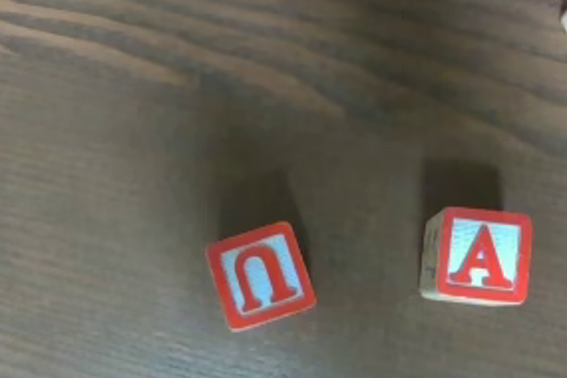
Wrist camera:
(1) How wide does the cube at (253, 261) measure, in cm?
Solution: 3.0
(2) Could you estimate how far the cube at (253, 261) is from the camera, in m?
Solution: 0.215
